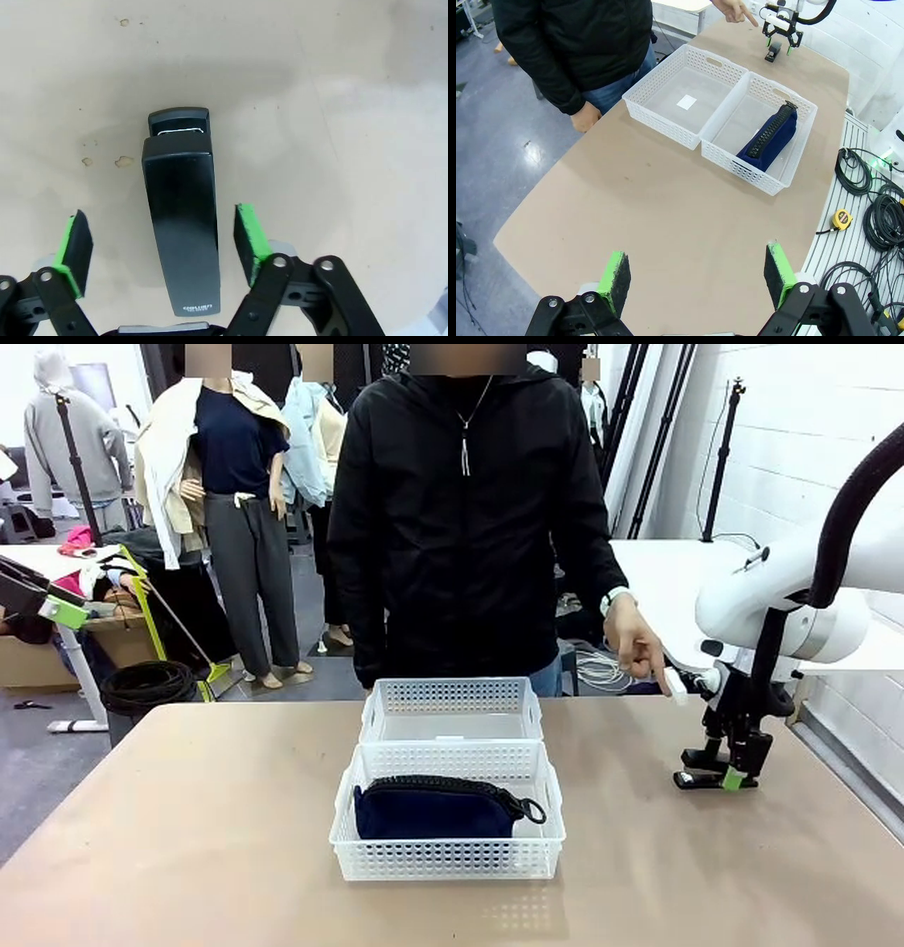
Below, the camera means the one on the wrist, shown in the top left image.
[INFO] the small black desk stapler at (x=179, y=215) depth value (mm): 117
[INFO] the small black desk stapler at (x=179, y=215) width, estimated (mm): 26
